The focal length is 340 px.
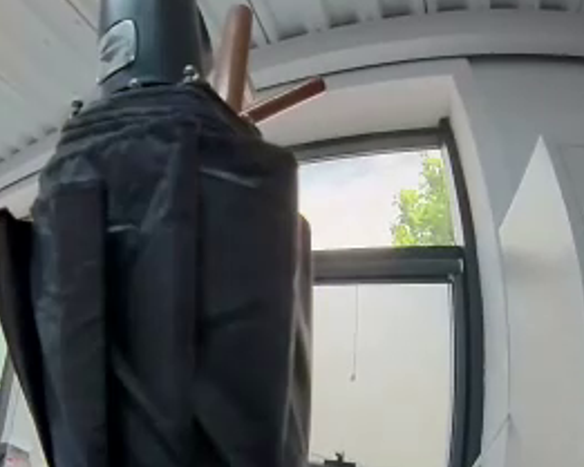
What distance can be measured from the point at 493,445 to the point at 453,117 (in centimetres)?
126.7

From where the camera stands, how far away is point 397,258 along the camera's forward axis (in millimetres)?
1347

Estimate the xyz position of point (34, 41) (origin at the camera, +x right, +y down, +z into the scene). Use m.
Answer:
(-1.226, -1.104, 1.413)

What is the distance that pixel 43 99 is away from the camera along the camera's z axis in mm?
1755

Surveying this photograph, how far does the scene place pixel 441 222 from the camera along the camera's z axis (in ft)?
4.760

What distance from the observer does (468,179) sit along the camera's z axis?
4.428ft

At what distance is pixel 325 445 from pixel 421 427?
34.7cm

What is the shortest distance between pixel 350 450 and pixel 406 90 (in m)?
1.438

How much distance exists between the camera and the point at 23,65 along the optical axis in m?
1.518

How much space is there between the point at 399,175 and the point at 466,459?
46.21 inches

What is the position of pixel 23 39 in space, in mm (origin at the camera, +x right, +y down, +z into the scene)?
(-1278, -1124, 1382)

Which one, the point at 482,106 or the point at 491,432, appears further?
the point at 482,106

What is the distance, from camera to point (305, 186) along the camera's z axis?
171.6 centimetres

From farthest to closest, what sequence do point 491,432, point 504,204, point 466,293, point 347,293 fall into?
point 347,293 → point 466,293 → point 504,204 → point 491,432

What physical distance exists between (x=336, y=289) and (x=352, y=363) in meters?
0.300

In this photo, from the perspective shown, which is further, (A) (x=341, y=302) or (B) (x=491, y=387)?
(A) (x=341, y=302)

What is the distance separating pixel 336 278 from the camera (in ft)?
4.560

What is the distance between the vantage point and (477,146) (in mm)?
1209

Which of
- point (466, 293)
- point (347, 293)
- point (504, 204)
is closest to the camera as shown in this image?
point (504, 204)

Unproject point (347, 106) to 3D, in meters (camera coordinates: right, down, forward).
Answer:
(0.257, -0.567, 1.578)

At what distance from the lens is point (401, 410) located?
1.100 m

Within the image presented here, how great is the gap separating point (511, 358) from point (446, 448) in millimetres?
427
